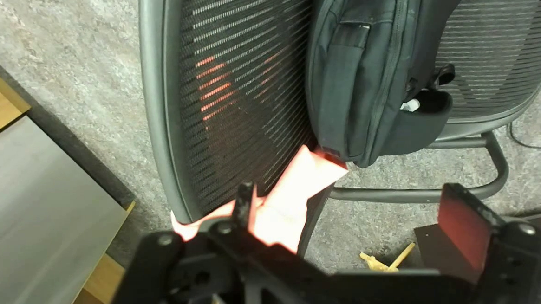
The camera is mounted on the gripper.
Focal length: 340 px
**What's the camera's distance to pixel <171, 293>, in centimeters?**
9.4 cm

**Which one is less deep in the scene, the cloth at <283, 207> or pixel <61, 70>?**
the cloth at <283, 207>

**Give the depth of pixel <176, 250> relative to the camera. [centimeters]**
10.4 cm

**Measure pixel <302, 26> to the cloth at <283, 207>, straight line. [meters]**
0.211 m

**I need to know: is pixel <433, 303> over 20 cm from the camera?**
nope

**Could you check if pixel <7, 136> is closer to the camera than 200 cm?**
yep

